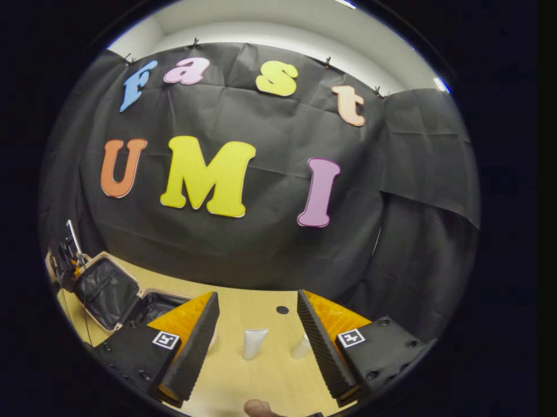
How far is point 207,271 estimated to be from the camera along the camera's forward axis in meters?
0.712

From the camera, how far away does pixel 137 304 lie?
39.0 centimetres

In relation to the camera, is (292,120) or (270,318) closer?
(270,318)

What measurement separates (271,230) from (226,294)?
14.75 inches

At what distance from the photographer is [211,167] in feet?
2.161

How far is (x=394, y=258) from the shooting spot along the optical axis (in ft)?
2.605

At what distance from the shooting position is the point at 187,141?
626mm

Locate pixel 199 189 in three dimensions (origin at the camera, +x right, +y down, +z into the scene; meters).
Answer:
(-0.306, -0.085, 0.659)

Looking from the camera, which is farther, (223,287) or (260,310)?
(223,287)

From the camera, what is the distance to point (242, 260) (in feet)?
2.398

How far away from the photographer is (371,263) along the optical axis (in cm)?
90.9

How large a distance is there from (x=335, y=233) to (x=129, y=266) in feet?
3.399

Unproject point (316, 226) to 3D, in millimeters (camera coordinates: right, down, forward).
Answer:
(162, 87, 757)

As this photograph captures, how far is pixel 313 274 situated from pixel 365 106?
3.461 feet

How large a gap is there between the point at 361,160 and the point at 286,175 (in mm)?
413

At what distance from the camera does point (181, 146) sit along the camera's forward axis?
0.623 m

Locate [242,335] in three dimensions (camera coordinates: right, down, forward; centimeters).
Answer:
(-10.7, 48.0, 45.8)

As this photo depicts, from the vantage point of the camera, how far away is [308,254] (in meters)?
0.796

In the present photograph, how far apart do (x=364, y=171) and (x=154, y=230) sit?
104.6 centimetres

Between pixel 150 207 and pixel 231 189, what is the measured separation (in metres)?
0.373

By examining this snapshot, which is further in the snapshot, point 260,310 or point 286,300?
point 286,300

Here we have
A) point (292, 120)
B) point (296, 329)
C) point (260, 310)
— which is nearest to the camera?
point (296, 329)

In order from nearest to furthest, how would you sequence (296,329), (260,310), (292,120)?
(296,329) < (260,310) < (292,120)
